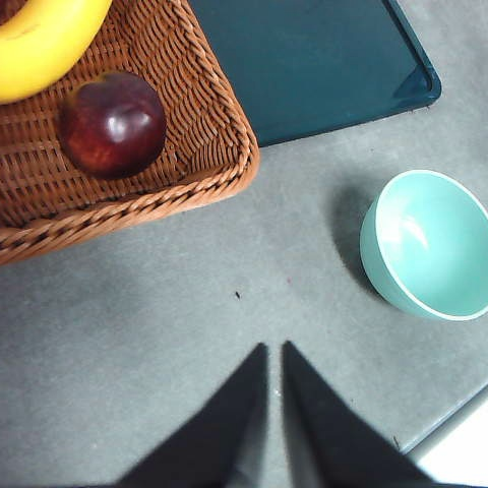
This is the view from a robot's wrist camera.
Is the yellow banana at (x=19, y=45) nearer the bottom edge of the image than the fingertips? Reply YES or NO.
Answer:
NO.
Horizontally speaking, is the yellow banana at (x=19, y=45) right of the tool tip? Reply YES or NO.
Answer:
NO.
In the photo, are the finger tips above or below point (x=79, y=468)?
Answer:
Above.
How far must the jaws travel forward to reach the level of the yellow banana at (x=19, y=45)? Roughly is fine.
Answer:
About 7 in.
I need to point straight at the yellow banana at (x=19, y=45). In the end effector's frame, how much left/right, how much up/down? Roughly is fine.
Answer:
Left 6 in / up 3 in.
